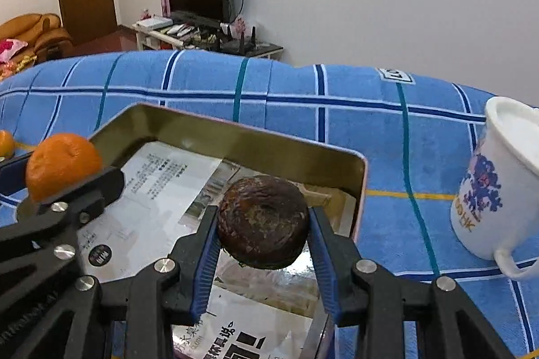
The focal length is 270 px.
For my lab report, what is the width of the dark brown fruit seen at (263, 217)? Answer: About 3.5 cm.
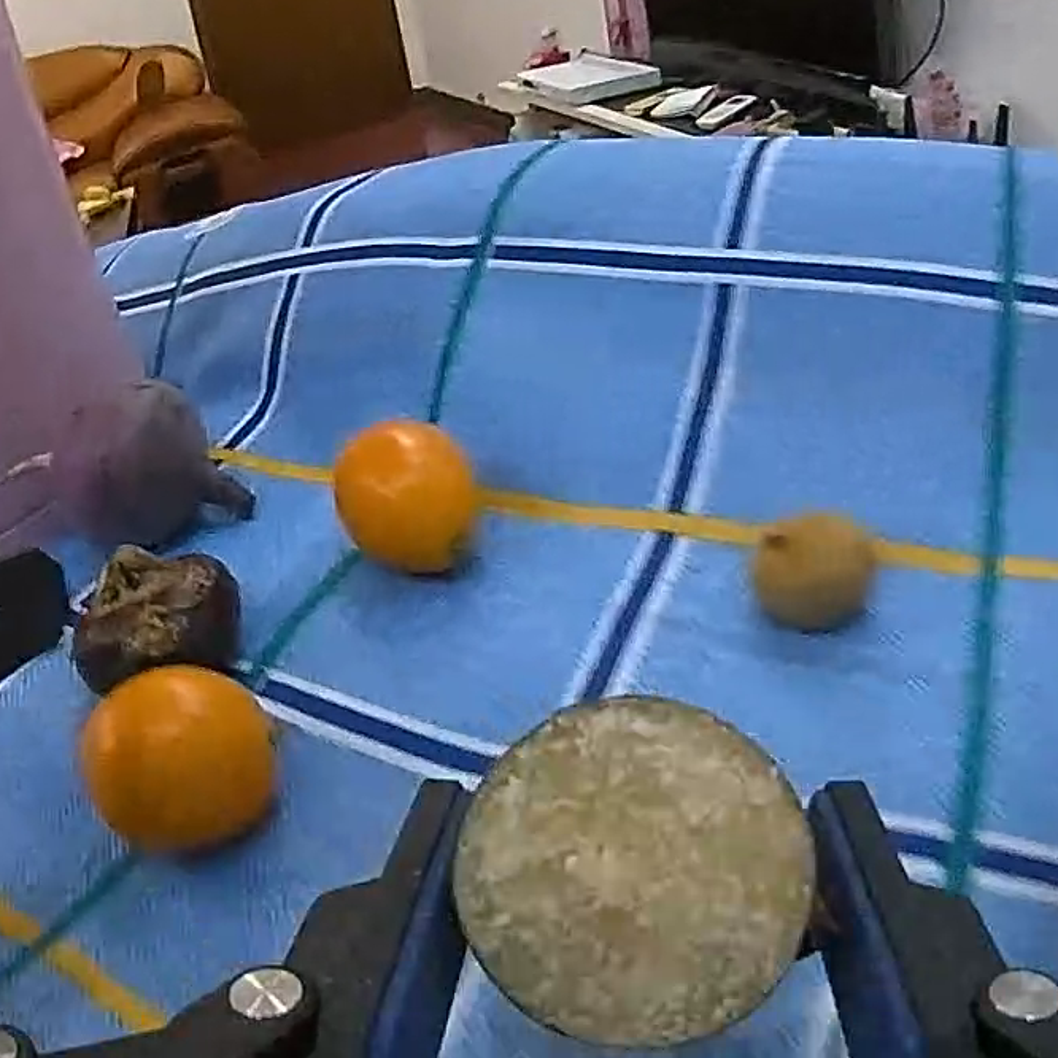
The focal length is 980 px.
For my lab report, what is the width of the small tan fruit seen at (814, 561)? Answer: About 2.6 cm.
